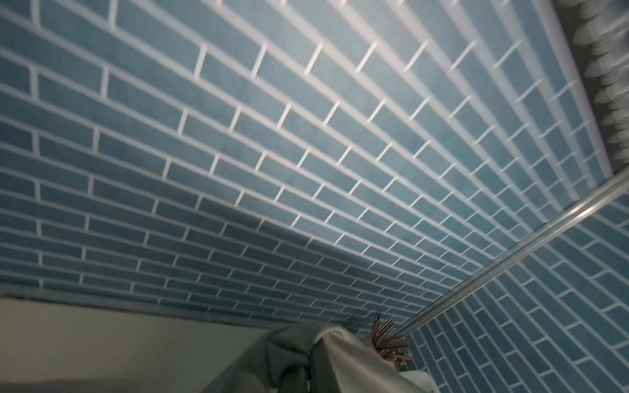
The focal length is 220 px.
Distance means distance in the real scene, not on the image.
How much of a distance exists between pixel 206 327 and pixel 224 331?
51 mm

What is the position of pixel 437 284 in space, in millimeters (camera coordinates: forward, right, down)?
(771, 460, 231)

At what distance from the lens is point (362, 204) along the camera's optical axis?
1.580 ft

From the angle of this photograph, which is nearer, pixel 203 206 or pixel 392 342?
pixel 203 206

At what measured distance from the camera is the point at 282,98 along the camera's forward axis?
0.321 metres

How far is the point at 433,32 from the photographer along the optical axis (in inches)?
12.03

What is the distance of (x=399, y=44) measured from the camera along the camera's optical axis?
0.307 m

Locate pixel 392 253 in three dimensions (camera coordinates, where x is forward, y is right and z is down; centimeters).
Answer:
(61.4, 24.1, 10.4)

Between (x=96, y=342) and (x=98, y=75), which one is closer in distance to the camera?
(x=98, y=75)

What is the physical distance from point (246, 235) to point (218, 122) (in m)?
0.227

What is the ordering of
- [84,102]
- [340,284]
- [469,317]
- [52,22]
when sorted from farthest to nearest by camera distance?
[469,317]
[340,284]
[84,102]
[52,22]

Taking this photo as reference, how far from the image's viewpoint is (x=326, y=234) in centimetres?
51.8

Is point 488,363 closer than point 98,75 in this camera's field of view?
No

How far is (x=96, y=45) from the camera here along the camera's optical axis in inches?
9.97

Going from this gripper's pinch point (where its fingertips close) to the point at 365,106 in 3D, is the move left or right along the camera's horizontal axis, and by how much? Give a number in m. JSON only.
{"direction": "right", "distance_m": 0.094}

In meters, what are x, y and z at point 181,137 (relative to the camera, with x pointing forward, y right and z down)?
(0.325, -0.185, -0.106)

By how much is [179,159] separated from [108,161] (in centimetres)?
9.7

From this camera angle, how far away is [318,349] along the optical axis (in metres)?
0.080

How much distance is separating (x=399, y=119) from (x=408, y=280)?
0.526m

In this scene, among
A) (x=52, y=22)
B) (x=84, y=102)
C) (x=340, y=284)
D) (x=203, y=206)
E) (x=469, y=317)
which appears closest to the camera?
(x=52, y=22)

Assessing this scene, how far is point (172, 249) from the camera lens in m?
0.455

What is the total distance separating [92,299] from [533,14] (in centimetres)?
93.5

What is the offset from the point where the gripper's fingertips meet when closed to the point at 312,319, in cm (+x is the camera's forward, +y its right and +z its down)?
(66.9, 2.0, 29.1)

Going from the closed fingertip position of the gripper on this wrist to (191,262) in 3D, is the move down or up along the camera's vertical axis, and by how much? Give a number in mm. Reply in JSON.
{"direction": "down", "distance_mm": 49}

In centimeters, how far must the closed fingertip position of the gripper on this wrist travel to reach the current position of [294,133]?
31.4

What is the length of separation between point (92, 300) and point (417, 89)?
760 millimetres

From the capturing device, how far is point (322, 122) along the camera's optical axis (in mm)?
355
